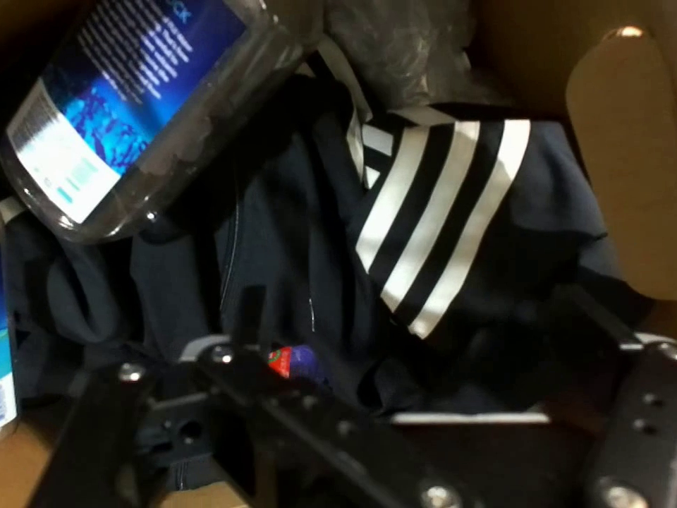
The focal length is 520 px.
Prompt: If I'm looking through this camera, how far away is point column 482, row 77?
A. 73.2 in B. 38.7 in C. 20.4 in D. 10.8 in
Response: D.

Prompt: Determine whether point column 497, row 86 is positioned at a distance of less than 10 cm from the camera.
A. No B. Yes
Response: A.

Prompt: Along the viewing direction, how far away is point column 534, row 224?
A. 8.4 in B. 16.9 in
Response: A.

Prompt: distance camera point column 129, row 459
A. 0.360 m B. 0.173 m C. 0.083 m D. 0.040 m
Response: C.

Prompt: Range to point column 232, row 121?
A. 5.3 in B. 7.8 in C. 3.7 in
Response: B.

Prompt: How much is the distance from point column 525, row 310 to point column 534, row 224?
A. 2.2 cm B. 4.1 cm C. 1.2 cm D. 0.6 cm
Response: B.

